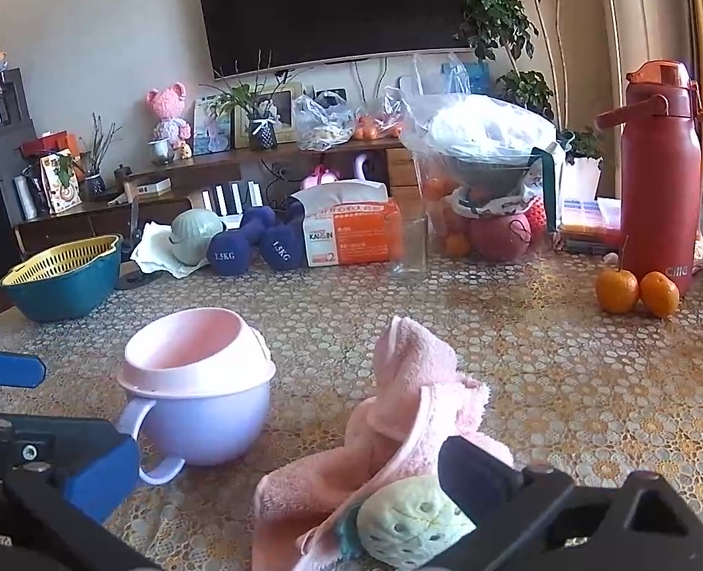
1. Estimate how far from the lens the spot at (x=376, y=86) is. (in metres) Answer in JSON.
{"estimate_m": 1.96}
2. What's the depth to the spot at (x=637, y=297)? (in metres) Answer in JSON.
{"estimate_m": 0.45}
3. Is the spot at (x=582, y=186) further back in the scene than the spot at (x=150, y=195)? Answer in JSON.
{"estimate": false}
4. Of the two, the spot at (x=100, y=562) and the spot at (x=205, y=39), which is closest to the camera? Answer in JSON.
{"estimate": "spot at (x=100, y=562)"}
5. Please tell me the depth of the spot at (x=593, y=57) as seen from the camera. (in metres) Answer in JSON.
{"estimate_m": 1.55}
